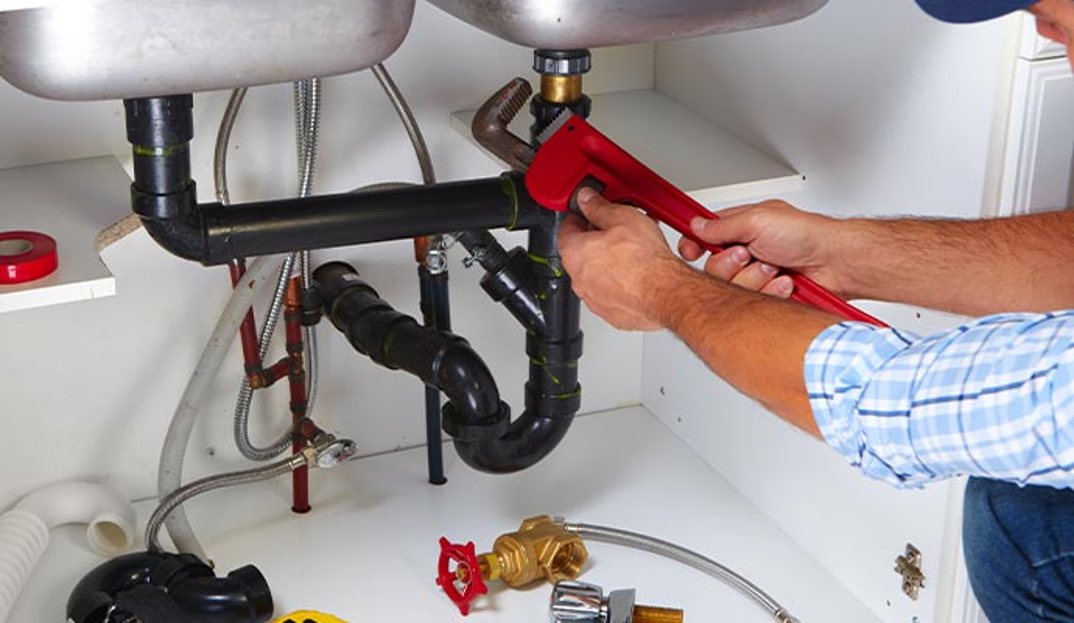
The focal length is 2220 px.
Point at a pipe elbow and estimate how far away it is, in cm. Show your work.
Pixel: (509, 443)
Edge pixels: (456, 450), (565, 433)
Span in pixels = √((565 − 456)² + (450 − 433)²) = 110 px
Physical span ≈ 10.0 cm
Distance from the camera = focal length × physical span / span in pixels = 2220 × 10.0 / 110 = 201.8 cm
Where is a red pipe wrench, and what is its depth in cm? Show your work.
Pixel: (635, 187)
Edge pixels: (539, 140), (884, 324)
Span in pixels = √((884 − 539)² + (324 − 140)²) = 391 px
Physical span ≈ 30.5 cm
Distance from the camera = focal length × physical span / span in pixels = 2220 × 30.5 / 391 = 173.2 cm
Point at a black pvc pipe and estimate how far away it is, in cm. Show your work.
Pixel: (382, 223)
Edge pixels: (129, 136), (578, 385)
Span in pixels = √((578 − 129)² + (385 − 136)²) = 513 px
Physical span ≈ 42.1 cm
Distance from the camera = focal length × physical span / span in pixels = 2220 × 42.1 / 513 = 182.2 cm
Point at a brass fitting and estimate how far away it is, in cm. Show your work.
Pixel: (534, 555)
Edge pixels: (480, 563), (584, 545)
Span in pixels = √((584 − 480)² + (563 − 545)²) = 106 px
Physical span ≈ 9.5 cm
Distance from the camera = focal length × physical span / span in pixels = 2220 × 9.5 / 106 = 199.0 cm
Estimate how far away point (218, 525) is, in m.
2.114
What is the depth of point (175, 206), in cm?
171.7
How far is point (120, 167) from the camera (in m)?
1.993
